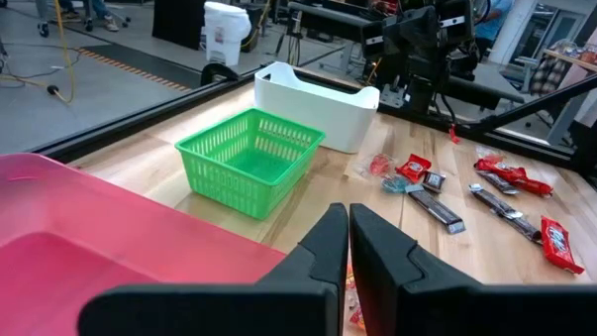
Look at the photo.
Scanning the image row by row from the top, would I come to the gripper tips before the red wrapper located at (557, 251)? Yes
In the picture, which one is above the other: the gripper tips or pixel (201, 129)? Pixel (201, 129)
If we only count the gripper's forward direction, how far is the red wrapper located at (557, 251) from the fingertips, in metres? 0.220 m
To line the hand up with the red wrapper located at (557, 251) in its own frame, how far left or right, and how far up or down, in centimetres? Right by 27.0 cm, then down by 17.3 cm
